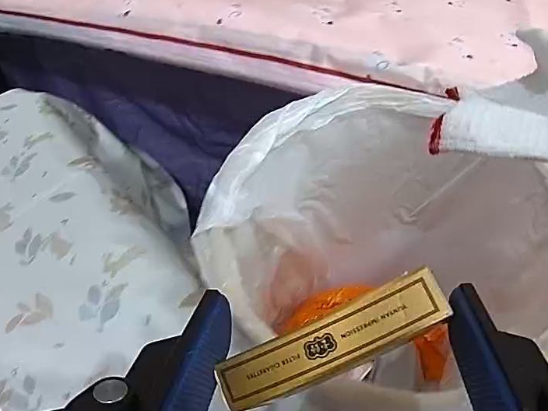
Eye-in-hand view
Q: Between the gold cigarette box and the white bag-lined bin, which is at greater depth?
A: the white bag-lined bin
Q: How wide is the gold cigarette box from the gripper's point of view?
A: 1.4 centimetres
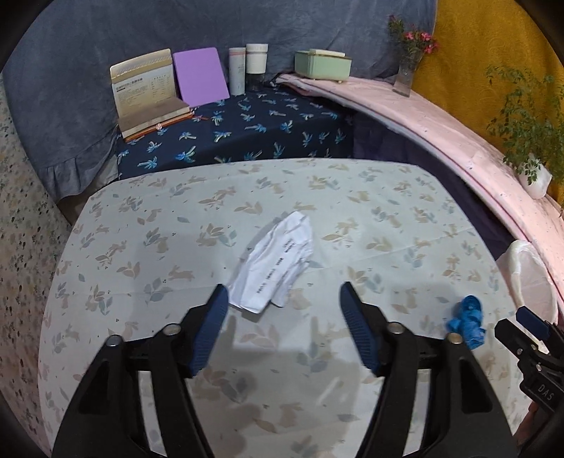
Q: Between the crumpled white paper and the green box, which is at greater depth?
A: the green box
